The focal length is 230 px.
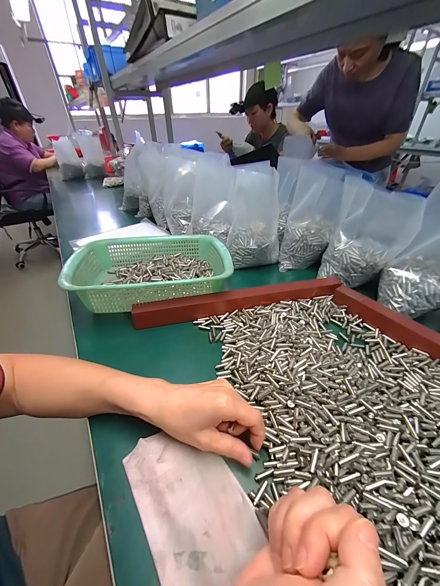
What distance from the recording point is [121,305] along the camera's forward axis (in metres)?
0.398

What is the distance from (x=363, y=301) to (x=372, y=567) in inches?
14.79

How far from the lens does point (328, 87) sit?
35.78 inches

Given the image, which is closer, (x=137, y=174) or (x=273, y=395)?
(x=273, y=395)

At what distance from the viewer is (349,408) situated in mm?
269

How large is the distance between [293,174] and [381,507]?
0.590 m

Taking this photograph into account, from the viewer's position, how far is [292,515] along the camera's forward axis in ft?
0.466

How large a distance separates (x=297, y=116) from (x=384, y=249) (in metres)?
0.918

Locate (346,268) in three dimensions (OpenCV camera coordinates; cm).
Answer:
(25.6, -4.9, 46.6)

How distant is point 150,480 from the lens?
222 millimetres

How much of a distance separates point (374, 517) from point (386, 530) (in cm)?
1.1

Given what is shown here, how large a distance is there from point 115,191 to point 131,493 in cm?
142.3

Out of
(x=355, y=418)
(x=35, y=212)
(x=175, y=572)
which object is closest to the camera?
(x=175, y=572)

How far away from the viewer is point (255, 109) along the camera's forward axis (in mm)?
1283

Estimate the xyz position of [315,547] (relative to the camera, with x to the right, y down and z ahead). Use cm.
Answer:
(5.1, 13.5, 12.1)

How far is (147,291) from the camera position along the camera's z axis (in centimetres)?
38.6

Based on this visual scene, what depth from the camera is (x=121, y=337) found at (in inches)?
15.19

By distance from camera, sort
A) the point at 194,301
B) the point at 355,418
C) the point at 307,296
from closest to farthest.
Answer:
the point at 355,418 < the point at 194,301 < the point at 307,296

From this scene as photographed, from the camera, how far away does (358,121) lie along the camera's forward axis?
941mm

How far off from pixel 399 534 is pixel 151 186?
36.65 inches

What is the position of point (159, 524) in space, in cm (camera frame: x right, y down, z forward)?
(-5.3, 20.2, 20.0)

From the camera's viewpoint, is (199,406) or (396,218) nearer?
(199,406)

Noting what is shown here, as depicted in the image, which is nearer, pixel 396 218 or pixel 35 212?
pixel 396 218
